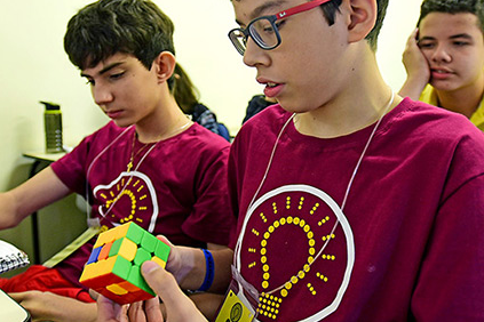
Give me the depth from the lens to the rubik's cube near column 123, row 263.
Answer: About 495 mm
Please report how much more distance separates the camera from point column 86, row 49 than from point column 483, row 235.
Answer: About 498 mm
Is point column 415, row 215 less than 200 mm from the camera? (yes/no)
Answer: No
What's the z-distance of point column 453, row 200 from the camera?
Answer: About 521 mm
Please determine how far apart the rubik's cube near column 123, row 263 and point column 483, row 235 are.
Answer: About 337 mm
